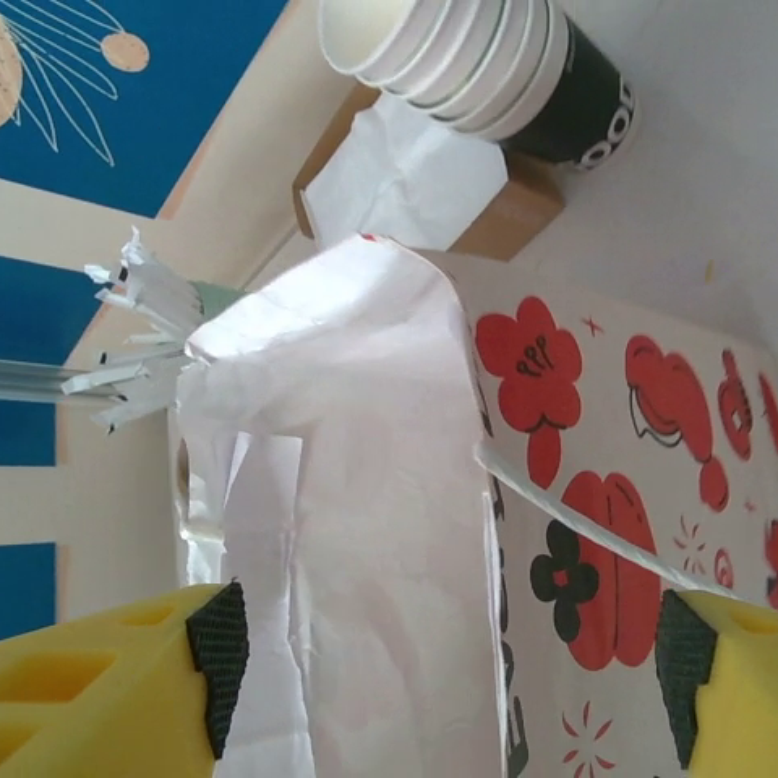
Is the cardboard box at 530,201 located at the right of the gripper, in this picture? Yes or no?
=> Yes
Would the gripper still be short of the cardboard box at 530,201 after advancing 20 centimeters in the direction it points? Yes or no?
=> Yes
